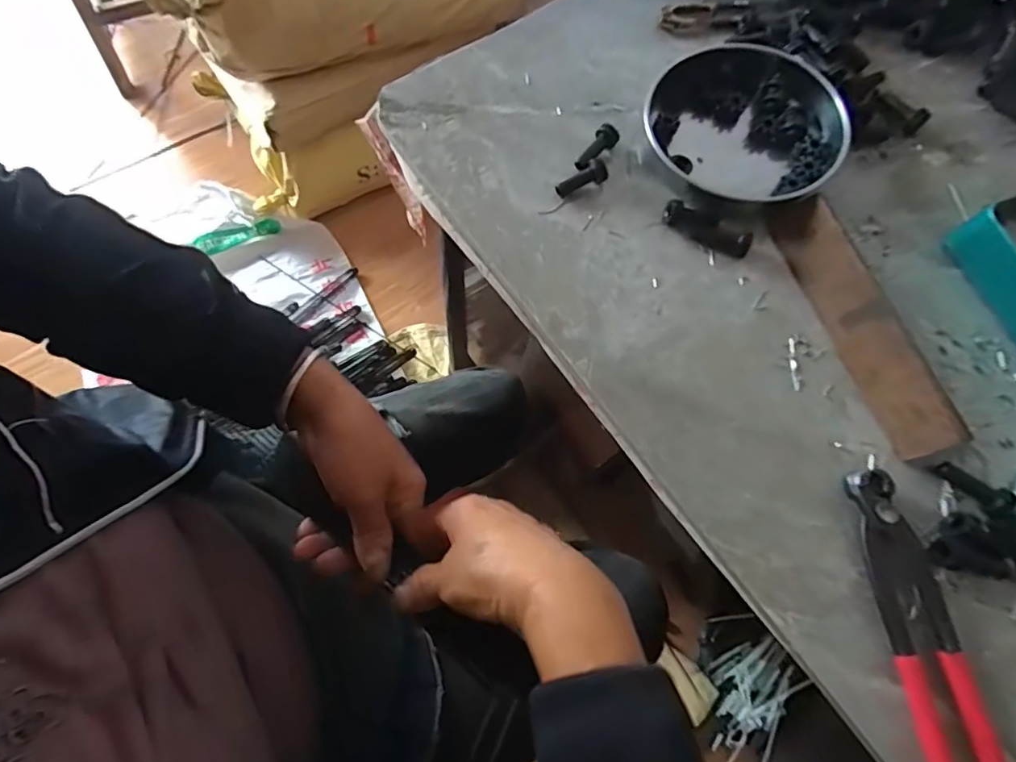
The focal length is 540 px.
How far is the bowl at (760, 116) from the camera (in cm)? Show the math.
Endpoints: (643, 126), (852, 126)
Real span ≈ 15.5 cm
Apparent span = 852 - 643 = 209 px
Depth = focal length * real span / apparent span = 540 * 15.5 / 209 = 40.0 cm
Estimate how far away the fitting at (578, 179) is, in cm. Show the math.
Endpoints: (555, 194), (607, 167)
Real span ≈ 4.3 cm
Apparent span = sqrt((607 - 555)^2 + (194 - 167)^2) = 59 px
Depth = focal length * real span / apparent span = 540 * 4.3 / 59 = 39.4 cm
